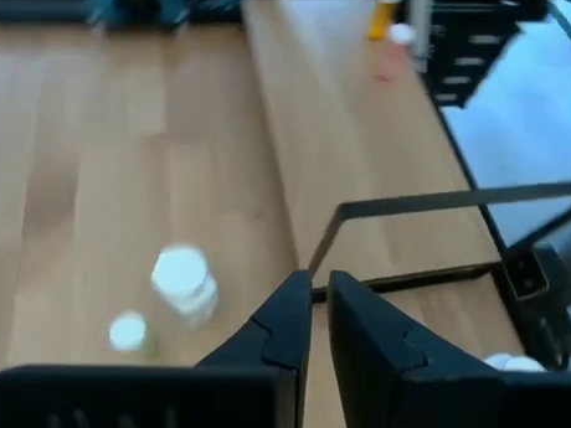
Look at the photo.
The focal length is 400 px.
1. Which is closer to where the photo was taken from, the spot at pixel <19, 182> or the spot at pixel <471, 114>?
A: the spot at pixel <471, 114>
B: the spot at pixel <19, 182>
B
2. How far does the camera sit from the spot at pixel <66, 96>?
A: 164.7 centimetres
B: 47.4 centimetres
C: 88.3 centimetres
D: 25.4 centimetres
B
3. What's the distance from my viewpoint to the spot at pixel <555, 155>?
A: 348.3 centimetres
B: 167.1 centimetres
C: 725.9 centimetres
B
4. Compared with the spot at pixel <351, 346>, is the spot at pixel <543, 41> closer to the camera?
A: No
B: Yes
A
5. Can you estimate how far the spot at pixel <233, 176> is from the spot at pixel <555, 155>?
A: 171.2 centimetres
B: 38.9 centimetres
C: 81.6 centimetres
A
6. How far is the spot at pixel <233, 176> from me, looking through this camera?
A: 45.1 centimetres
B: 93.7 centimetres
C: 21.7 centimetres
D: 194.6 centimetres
A
